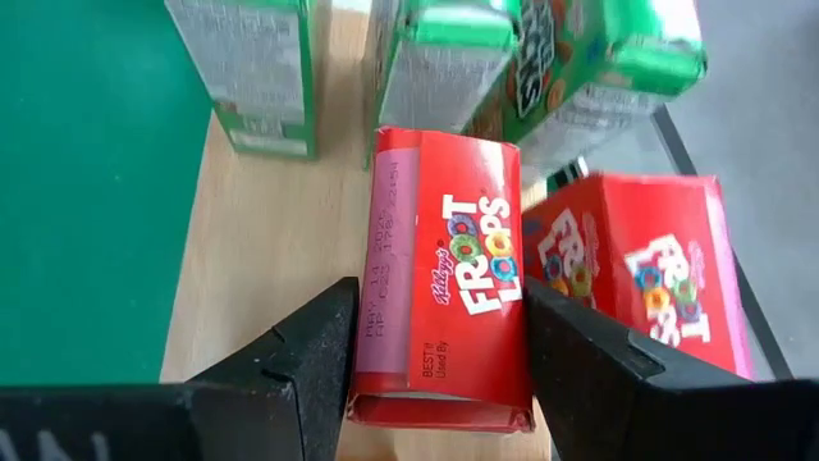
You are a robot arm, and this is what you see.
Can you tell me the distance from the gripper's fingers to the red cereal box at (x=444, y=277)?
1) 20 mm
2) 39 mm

1

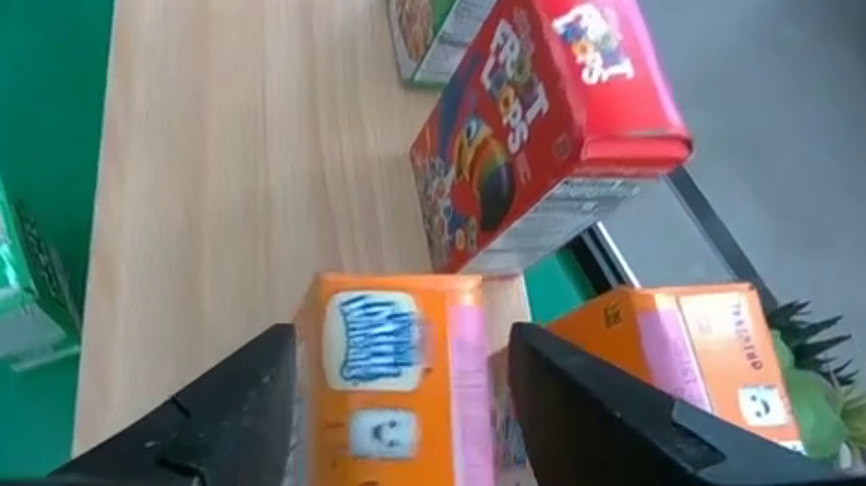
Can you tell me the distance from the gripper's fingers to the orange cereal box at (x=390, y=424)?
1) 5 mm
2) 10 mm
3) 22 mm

3

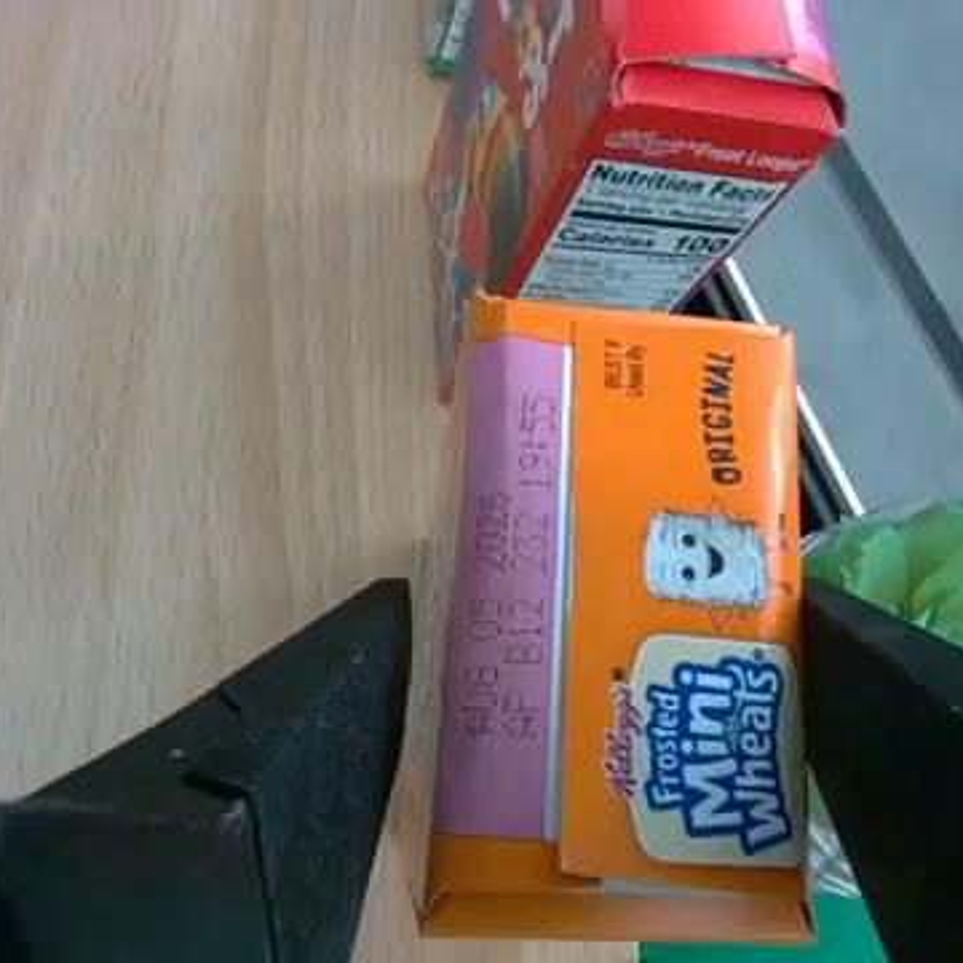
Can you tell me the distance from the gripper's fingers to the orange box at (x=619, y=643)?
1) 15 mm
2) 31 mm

1

